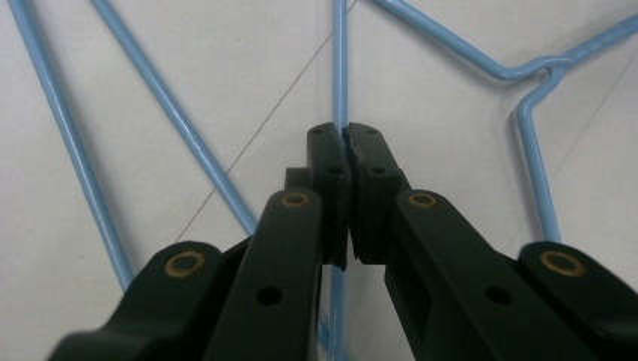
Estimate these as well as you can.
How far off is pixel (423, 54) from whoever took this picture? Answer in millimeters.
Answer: 113mm.
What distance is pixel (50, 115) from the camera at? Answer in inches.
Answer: 4.1in.
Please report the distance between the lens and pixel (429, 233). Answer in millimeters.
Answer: 66mm.
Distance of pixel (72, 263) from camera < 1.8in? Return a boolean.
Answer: False
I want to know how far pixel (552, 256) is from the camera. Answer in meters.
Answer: 0.062m.
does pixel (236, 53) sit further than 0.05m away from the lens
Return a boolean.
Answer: True
